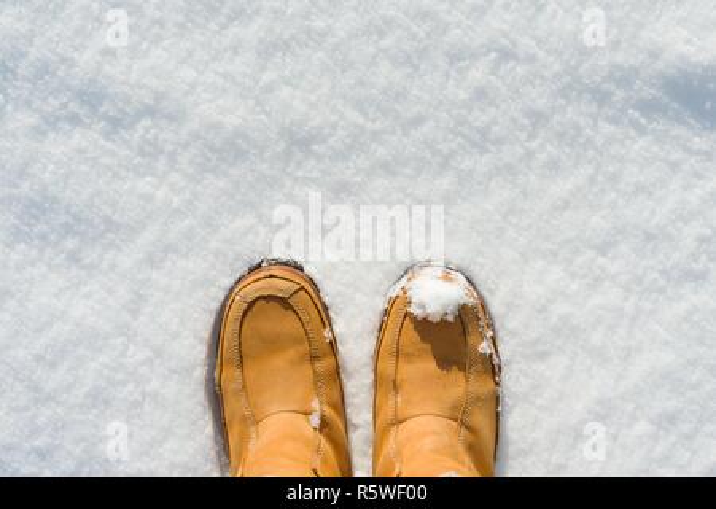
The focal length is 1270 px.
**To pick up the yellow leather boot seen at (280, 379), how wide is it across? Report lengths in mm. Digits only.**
108

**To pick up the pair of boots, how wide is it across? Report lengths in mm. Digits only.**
247

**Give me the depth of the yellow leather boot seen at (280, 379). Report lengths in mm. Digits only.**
1119

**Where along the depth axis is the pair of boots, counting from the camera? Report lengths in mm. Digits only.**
1118

